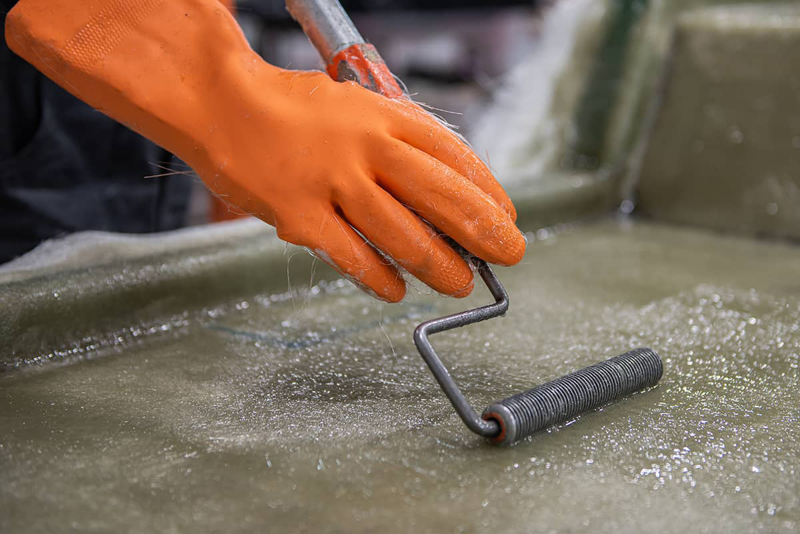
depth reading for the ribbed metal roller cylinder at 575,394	611 millimetres
